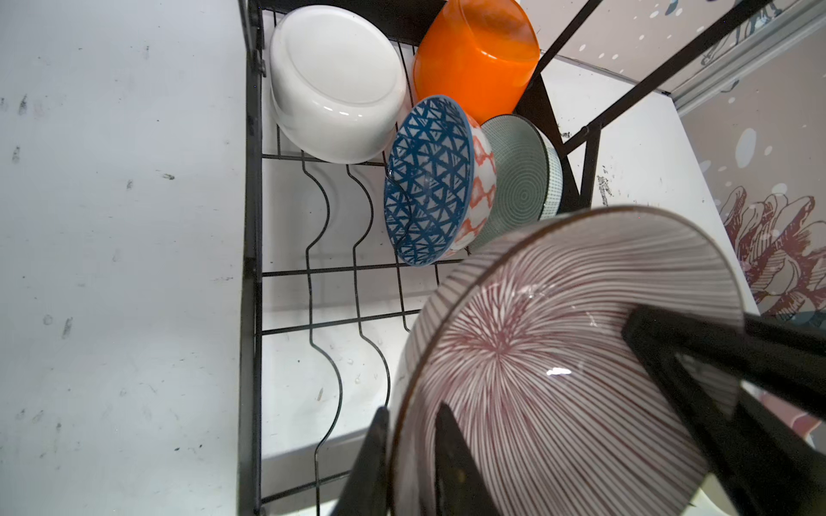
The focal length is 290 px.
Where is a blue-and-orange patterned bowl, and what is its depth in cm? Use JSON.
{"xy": [429, 179], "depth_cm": 27.0}
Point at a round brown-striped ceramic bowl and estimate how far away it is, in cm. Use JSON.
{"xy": [536, 357], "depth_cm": 12.4}
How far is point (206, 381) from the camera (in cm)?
19.4
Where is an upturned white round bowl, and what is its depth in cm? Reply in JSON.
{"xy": [334, 75], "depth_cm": 20.9}
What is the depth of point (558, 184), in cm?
20.9
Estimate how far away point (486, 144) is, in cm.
18.7
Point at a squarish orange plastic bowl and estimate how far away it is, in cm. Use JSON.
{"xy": [473, 58], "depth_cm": 24.5}
